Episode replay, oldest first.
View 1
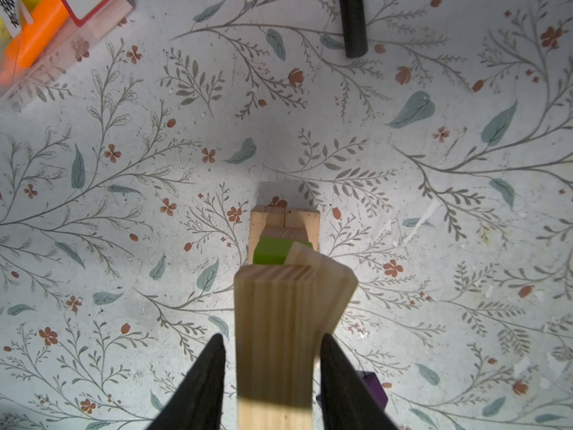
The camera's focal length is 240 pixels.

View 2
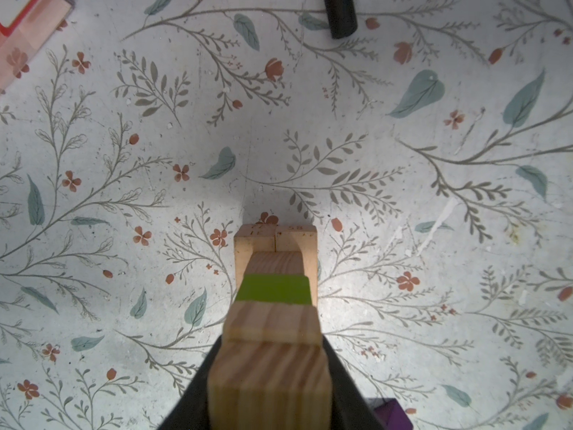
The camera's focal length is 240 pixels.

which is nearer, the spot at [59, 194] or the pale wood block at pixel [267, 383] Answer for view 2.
the pale wood block at pixel [267, 383]
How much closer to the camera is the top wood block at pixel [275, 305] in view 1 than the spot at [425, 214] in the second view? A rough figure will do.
8 cm
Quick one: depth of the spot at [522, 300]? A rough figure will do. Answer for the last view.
18 cm
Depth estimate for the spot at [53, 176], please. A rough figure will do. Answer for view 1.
20 cm
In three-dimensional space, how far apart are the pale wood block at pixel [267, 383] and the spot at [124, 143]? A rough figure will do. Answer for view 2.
17 cm
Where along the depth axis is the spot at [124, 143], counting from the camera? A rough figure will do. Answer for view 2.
16 cm
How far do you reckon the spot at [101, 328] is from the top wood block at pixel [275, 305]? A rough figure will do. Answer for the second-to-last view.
24 cm
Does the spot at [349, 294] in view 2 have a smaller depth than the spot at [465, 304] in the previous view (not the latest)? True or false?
true
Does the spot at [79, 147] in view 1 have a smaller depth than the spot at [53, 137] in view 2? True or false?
false
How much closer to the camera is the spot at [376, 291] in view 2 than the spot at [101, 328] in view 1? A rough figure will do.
5 cm
